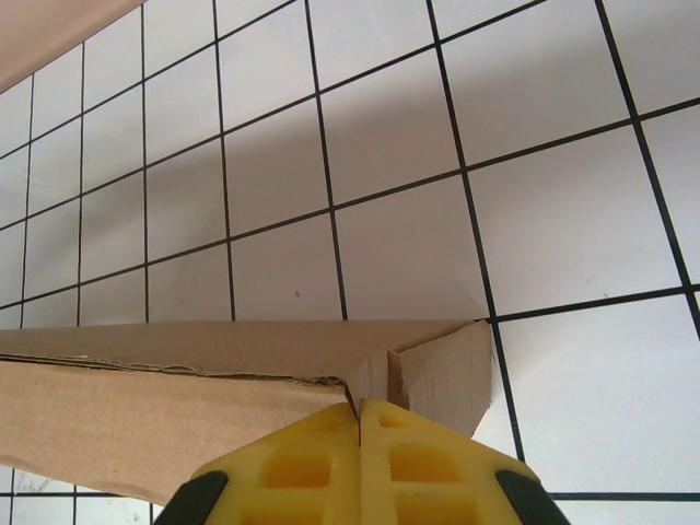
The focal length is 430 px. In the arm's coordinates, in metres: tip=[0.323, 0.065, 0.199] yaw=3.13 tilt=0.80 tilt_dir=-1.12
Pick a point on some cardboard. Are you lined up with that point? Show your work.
Cardboard: pixel (113, 409)
Where the gripper would land, going straight down: (487, 390)
Offset right in the picture ≈ -0.108 m
Offset up in the picture ≈ 0.000 m
Picture right, in the arm's axes = (cos(yaw), sin(yaw)) = (cos(3.13), sin(3.13)) = (-1.000, 0.012)
Picture up, in the arm's axes = (-sin(yaw), cos(yaw)) = (-0.012, -1.000)
Move = offset right × picture right + offset up × picture up = -0.108 × (-1.000, 0.012) + 0.000 × (-0.012, -1.000) = (0.108, -0.001) m
Target = tip + move = (0.323, 0.065) + (0.108, -0.001) = (0.431, 0.064) m
Distance to move = √(0.108² + (-0.001)²) = 0.108 m
Lined up (within 0.02 m)? 0.108 ≥ 0.02, so no
